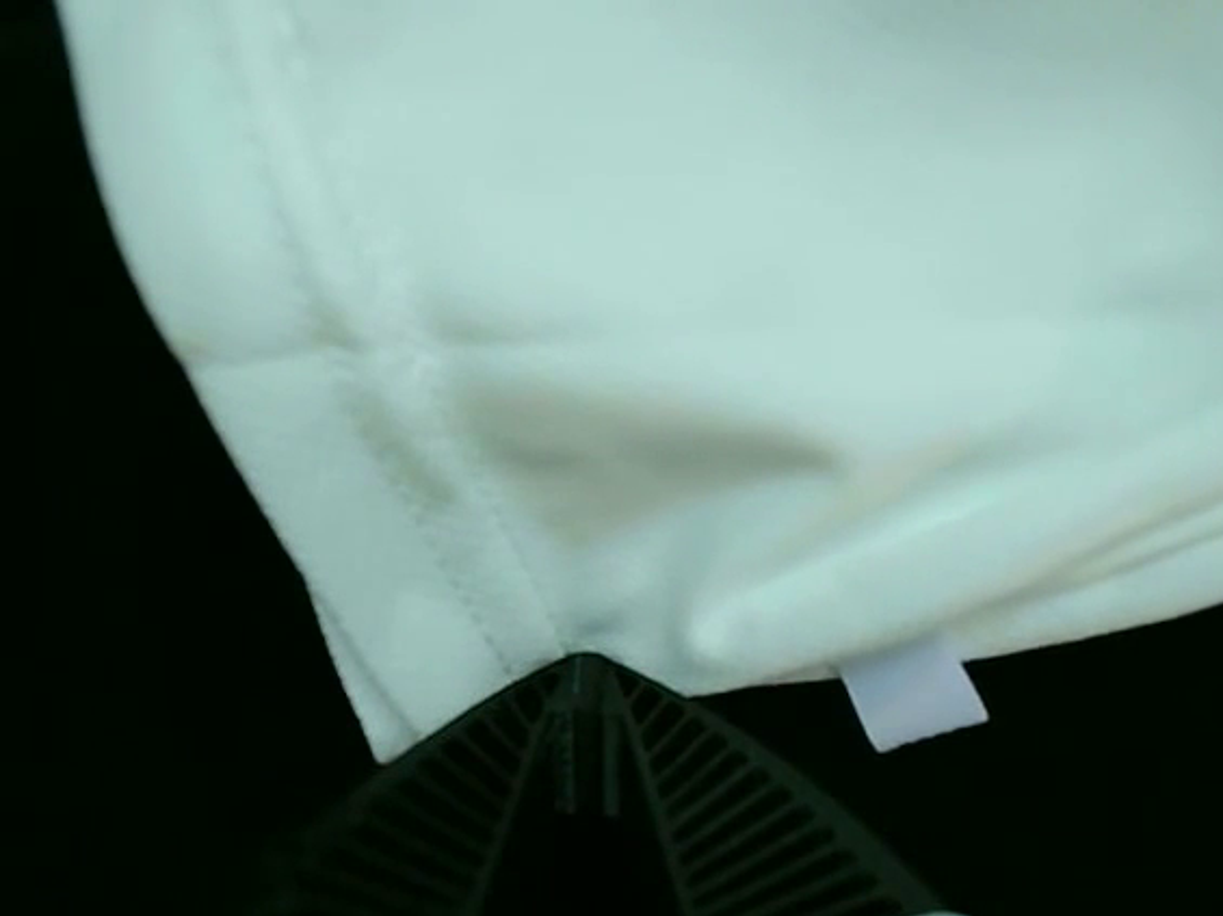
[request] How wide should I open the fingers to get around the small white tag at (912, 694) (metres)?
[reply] About 0.017 m across.
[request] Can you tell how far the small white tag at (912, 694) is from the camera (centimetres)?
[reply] Roughly 14.5 cm.
